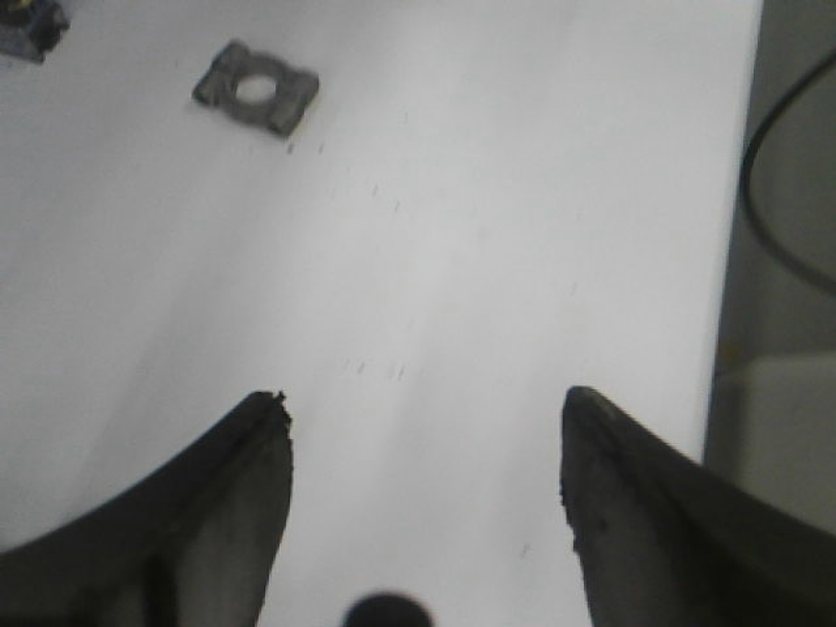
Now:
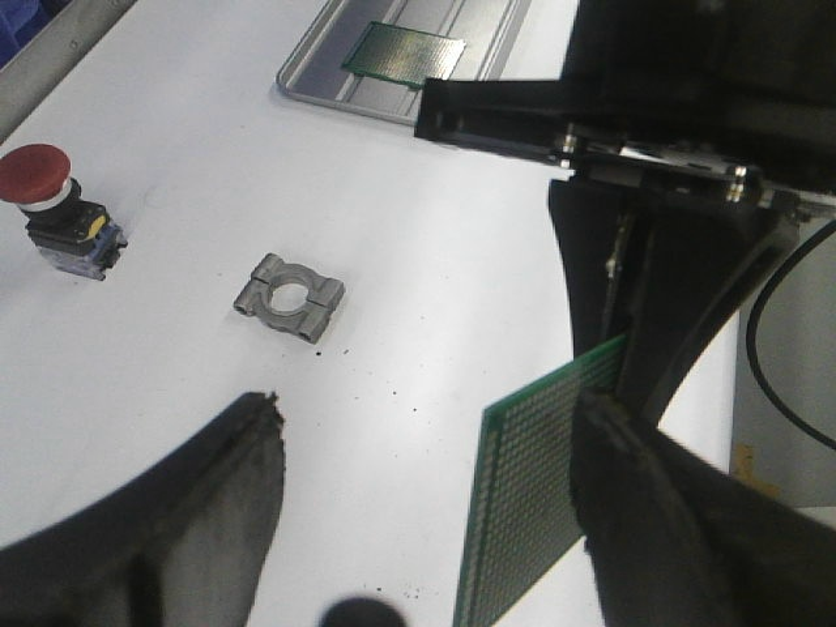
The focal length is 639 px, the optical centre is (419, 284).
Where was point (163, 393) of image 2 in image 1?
[116, 184]
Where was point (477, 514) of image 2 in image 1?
moved
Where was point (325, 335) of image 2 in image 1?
[298, 128]
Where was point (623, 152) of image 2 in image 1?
out of view
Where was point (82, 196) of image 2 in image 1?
out of view
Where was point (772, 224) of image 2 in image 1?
moved
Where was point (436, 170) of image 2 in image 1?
out of view
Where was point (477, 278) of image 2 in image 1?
[467, 78]
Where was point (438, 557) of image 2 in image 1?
[419, 350]
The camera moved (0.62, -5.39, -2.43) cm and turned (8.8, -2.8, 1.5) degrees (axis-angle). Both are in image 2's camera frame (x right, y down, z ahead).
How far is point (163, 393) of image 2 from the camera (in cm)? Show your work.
Same point in image 1: (116, 184)
Lens distortion: small
Corrected for the turn = (116, 184) rotated by (-8.8, 2.8, -1.5) degrees = (155, 291)
Shift in y = 291 − 393 = -102 px
Pixels from centre = 291 − 284 = 7 px
Depth = (focal length × move down − pixels from centre × move ahead) / shift = (639 × (-5.39) − 7 × (-2.43)) / (-102) = (-3444.21 − (-17.01)) / (-102) = -3427.2 / (-102) = 33.6 cm
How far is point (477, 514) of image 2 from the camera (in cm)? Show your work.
Same point in image 1: it moved, so can't triangulate
Depth ≈ 12.4 cm
